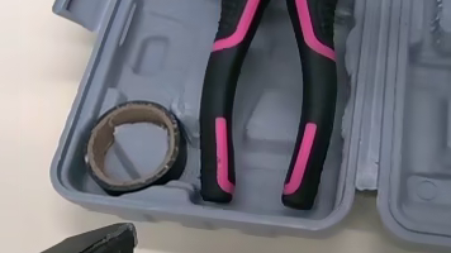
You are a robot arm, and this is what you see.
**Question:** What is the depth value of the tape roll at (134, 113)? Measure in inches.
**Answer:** 8.3 in

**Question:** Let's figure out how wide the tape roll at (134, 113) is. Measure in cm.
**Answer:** 4.0 cm

